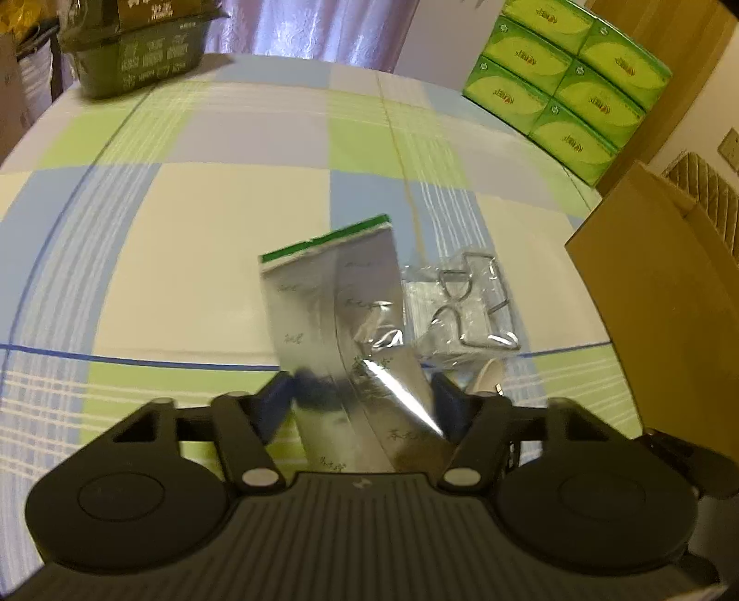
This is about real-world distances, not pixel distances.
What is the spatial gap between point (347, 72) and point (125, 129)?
31.4 centimetres

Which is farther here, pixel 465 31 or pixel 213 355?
pixel 465 31

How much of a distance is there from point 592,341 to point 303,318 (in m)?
0.258

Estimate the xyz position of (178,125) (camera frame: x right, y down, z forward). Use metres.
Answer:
(-0.176, -0.163, 0.268)

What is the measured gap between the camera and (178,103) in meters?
0.289

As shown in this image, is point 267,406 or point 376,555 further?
point 267,406

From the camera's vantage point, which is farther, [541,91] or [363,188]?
[541,91]

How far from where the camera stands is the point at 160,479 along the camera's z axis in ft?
0.173

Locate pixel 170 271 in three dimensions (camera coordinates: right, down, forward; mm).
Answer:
(-120, -15, 191)

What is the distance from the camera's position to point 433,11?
2.728 feet

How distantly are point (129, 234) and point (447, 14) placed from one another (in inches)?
42.54

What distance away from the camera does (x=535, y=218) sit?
33.5cm

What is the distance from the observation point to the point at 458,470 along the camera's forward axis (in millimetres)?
63

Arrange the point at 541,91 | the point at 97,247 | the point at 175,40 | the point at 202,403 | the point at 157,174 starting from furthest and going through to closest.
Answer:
the point at 541,91 → the point at 175,40 → the point at 157,174 → the point at 97,247 → the point at 202,403

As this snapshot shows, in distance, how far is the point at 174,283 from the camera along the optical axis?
0.188 meters

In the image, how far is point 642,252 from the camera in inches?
8.96

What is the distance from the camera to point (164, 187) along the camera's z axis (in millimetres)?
225

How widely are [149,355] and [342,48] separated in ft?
4.426

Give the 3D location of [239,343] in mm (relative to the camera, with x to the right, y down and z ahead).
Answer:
(-68, 26, 181)

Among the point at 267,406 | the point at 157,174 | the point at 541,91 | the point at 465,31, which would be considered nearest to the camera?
the point at 267,406

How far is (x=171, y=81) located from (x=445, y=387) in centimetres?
44.0

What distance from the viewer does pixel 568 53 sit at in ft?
1.108

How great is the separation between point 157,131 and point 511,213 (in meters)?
0.360
